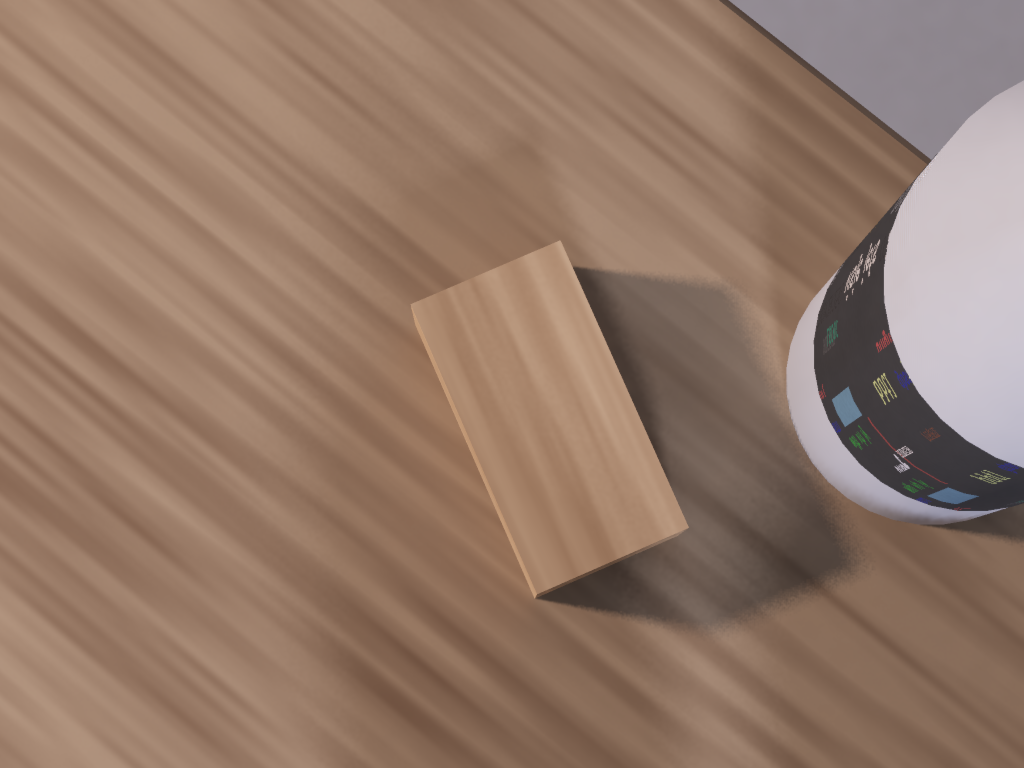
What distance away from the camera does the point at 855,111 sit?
462 millimetres

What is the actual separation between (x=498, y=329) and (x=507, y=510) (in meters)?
0.036

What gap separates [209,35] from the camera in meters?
0.463

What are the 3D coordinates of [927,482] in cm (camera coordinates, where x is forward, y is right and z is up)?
(38.6, 7.5, -1.8)

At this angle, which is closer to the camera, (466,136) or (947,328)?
(947,328)

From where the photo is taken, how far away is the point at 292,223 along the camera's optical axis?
458 millimetres

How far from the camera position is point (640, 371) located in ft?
1.490

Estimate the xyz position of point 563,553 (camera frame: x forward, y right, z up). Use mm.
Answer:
(423, 10, -33)

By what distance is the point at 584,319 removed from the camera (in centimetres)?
42.9

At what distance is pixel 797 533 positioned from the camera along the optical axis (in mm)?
450

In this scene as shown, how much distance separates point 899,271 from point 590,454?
0.367ft

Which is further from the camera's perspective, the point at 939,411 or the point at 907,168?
the point at 907,168

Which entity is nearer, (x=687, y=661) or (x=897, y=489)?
(x=897, y=489)

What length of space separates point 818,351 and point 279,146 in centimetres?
12.8

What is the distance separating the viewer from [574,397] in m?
0.427

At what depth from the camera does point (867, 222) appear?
1.505 ft

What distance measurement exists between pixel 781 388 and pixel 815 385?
0.038 metres
